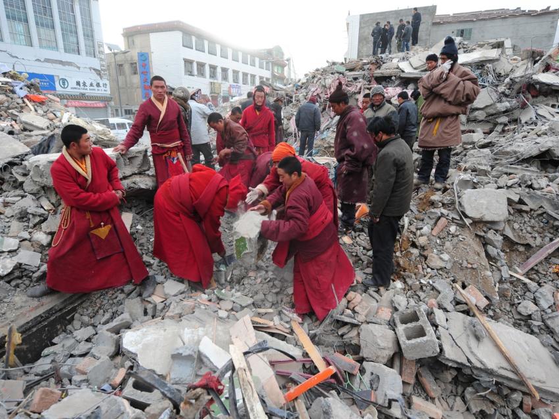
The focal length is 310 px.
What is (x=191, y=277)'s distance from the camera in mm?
3200

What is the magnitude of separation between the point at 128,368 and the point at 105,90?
875 inches

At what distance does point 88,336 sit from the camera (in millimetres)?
2832

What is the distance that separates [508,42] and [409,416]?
1572 cm

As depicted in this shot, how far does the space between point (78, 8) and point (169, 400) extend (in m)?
23.0

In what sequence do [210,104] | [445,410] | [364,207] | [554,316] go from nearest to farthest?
[445,410]
[554,316]
[364,207]
[210,104]

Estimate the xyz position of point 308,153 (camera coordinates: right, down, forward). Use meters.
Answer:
(0.71, -1.39, 7.55)

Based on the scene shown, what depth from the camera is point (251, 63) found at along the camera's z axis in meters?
39.5

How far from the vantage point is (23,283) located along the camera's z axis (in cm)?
317

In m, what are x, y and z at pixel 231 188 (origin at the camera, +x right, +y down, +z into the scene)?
(-0.48, -0.21, 3.12)

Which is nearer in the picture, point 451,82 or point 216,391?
point 216,391

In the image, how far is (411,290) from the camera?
344 centimetres

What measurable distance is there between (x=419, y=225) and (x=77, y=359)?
13.0 feet

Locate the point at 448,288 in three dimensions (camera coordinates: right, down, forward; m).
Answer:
(1.89, 0.88, 3.38)

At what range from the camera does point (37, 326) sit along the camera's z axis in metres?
2.87

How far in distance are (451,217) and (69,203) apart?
14.2ft

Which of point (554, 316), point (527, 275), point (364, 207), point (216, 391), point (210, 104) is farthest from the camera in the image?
point (210, 104)

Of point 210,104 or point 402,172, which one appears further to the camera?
point 210,104

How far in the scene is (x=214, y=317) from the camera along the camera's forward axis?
2735 millimetres

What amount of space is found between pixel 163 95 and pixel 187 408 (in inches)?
136

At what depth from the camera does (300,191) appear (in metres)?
2.73

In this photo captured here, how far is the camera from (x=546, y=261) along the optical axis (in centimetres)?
373
